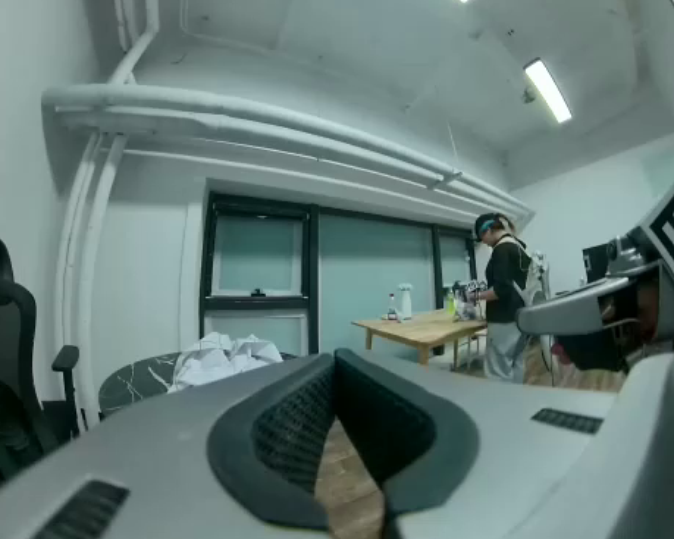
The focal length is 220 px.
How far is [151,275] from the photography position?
1164 millimetres

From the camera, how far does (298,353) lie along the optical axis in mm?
1910

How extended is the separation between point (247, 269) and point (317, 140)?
1.159m

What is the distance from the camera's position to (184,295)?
1.249 m

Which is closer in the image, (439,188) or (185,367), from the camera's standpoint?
(185,367)

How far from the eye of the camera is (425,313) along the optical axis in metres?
1.972

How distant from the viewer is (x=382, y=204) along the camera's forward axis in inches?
79.39

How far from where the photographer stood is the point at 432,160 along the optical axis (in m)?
1.615

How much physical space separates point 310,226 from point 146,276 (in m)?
1.325

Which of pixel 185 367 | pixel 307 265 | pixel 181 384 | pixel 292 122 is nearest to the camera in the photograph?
pixel 181 384

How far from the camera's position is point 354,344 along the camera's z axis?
83.98 inches

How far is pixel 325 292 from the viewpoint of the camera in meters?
2.028

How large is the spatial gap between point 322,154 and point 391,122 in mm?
1221

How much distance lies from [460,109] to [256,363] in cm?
348.5

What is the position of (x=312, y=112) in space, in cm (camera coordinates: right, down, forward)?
(-21.7, -136.4, 163.1)

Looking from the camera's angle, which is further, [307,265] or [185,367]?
[307,265]

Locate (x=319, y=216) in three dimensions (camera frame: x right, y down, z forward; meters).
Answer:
(-0.168, -0.502, 2.055)

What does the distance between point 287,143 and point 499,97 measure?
292.1 cm

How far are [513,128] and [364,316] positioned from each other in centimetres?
369.2

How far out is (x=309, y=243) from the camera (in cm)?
192.6

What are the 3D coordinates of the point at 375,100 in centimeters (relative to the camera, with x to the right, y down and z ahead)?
(43.3, -183.9, 199.3)

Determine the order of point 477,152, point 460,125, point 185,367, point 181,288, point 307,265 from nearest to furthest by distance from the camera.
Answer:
point 185,367, point 181,288, point 307,265, point 460,125, point 477,152

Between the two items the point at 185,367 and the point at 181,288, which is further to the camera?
the point at 181,288
